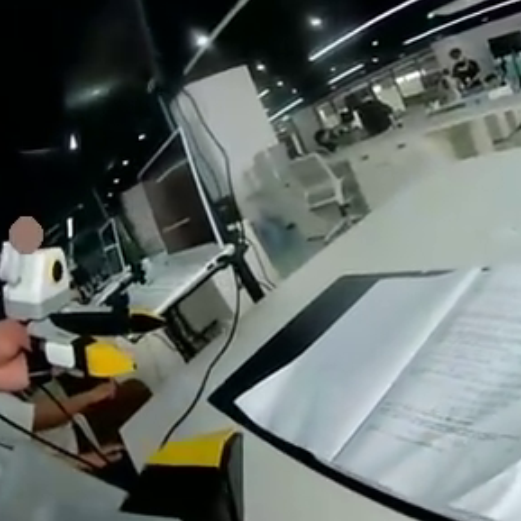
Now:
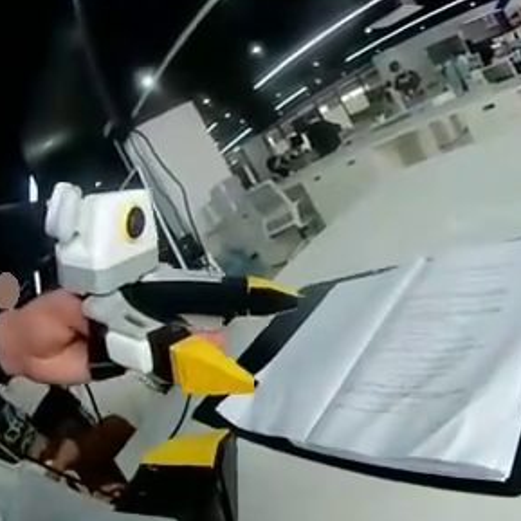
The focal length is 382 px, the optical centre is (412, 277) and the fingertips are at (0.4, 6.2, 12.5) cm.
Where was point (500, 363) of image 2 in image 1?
out of view
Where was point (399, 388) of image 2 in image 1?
[443, 419]
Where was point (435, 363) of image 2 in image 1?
[486, 397]
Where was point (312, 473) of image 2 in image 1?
[336, 497]
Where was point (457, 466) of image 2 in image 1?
out of view
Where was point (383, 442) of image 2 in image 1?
[420, 482]
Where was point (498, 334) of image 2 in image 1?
out of view
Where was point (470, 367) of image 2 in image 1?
out of view
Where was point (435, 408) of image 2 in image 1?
[483, 452]
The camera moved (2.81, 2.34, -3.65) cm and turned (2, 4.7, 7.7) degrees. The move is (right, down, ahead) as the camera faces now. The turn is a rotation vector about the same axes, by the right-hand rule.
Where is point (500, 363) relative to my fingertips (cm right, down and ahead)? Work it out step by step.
Match in image 1: out of view, so can't triangulate
Depth by eye ~ 28.3 cm
Right of the camera ~ 6.7 cm
Down from the camera ~ 6.6 cm
From the fingertips = (right, down, depth) - fingertips = (6.7, 6.6, 28.3) - (0.4, 6.2, 12.5) = (6.3, 0.4, 15.8) cm
Between the fingers? no
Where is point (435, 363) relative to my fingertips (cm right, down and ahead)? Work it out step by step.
Match in image 1: (486, 397)
Lens distortion: too large to triangulate
Depth by eye ~ 32.4 cm
Right of the camera ~ 2.0 cm
Down from the camera ~ 7.5 cm
From the fingertips = (right, down, depth) - fingertips = (2.0, 7.5, 32.4) - (0.4, 6.2, 12.5) = (1.6, 1.3, 19.9) cm
Between the fingers? no
